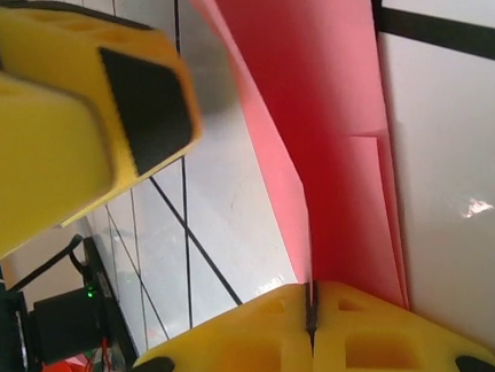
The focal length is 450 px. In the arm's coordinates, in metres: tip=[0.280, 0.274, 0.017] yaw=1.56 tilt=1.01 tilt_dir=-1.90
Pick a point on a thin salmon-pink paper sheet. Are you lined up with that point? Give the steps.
Thin salmon-pink paper sheet: pixel (304, 68)
Where the gripper would land if lowered vertically: (346, 296)
Gap right in the image ~ -0.002 m
Gap up in the image ~ 0.048 m
Image right, in the arm's axes = (cos(yaw), sin(yaw)) = (cos(1.56), sin(1.56)) = (0.011, 1.000)
Image up, in the arm's axes = (-sin(yaw), cos(yaw)) = (-1.000, 0.011)
Move = gap right * image right + gap up * image up = -0.002 * (0.011, 1.000) + 0.048 * (-1.000, 0.011) = (-0.048, -0.001) m
Target = tip + move = (0.280, 0.274) + (-0.048, -0.001) = (0.232, 0.273) m
Length of the move = sqrt((-0.048)**2 + (-0.001)**2) = 0.048 m
Lined up (within 0.02 m)? 0.048 >= 0.02, so no
